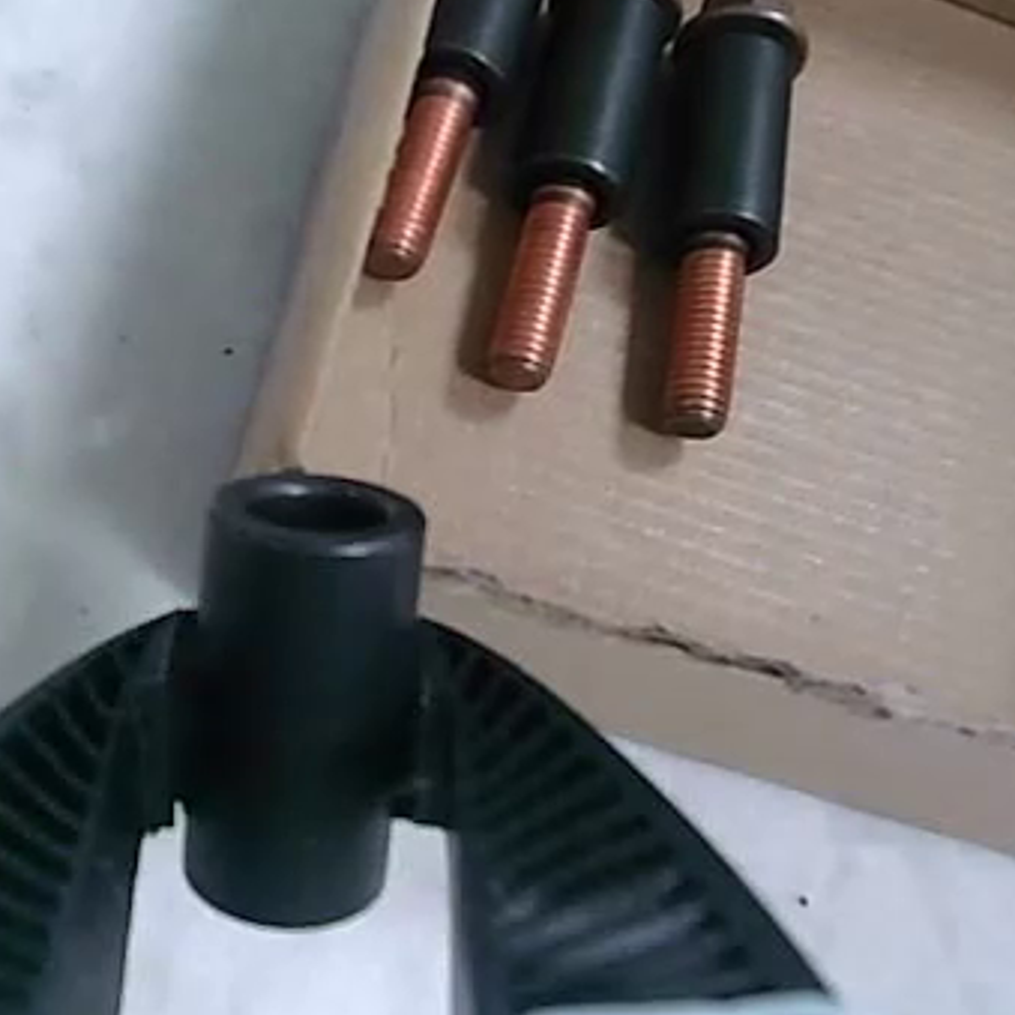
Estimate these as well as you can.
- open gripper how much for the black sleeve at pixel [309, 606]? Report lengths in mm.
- 21 mm.
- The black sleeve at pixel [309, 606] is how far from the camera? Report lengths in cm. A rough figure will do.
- 11 cm.
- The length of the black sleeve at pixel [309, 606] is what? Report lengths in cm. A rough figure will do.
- 4 cm.
